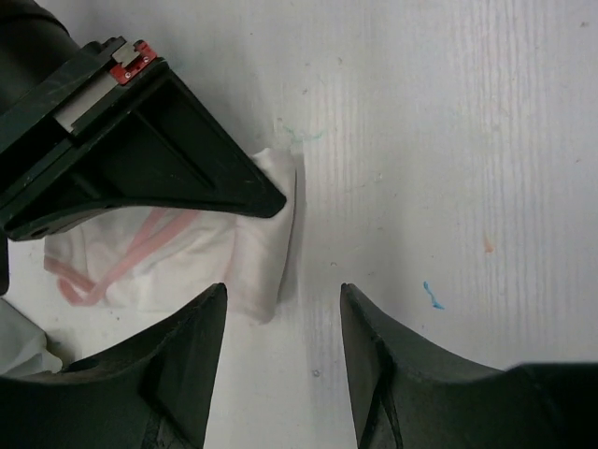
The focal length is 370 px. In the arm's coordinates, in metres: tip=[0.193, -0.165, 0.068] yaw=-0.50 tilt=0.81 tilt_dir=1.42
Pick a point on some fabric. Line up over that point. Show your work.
Fabric: at (148, 259)
Spot straight below the gripper: (323, 263)
Offset right in the picture ≈ -0.118 m
Offset up in the picture ≈ -0.004 m
Picture right, in the arm's axes = (cos(yaw), sin(yaw)) = (cos(-0.50), sin(-0.50)) = (0.878, -0.479)
Picture up, in the arm's axes = (-sin(yaw), cos(yaw)) = (0.479, 0.878)
Move = offset right × picture right + offset up × picture up = -0.118 × (0.878, -0.479) + (-0.004) × (0.479, 0.878) = (-0.106, 0.053) m
New position = tip + move = (0.193, -0.165) + (-0.106, 0.053) = (0.087, -0.112) m
Length of the move = √((-0.106)² + 0.053²) = 0.119 m
Lined up already (within 0.02 m)? 0.119 ≥ 0.02, so no
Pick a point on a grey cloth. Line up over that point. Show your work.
Grey cloth: at (25, 355)
Spot straight below the gripper: (323, 263)
Offset right in the picture ≈ -0.215 m
Offset up in the picture ≈ -0.078 m
Picture right, in the arm's axes = (cos(yaw), sin(yaw)) = (cos(-0.50), sin(-0.50)) = (0.878, -0.479)
Picture up, in the arm's axes = (-sin(yaw), cos(yaw)) = (0.479, 0.878)
Move = offset right × picture right + offset up × picture up = -0.215 × (0.878, -0.479) + (-0.078) × (0.479, 0.878) = (-0.226, 0.035) m
New position = tip + move = (0.193, -0.165) + (-0.226, 0.035) = (-0.033, -0.130) m
Length of the move = √((-0.226)² + 0.035²) = 0.229 m
Lined up already (within 0.02 m)? 0.229 ≥ 0.02, so no
